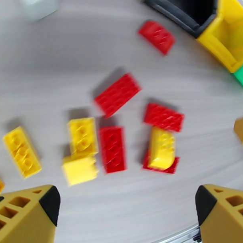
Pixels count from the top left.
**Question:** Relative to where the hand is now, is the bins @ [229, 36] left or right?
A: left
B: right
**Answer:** B

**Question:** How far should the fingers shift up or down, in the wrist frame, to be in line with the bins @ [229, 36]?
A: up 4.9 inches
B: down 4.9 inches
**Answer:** A

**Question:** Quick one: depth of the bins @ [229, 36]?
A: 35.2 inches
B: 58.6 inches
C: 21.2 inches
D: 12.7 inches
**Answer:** D

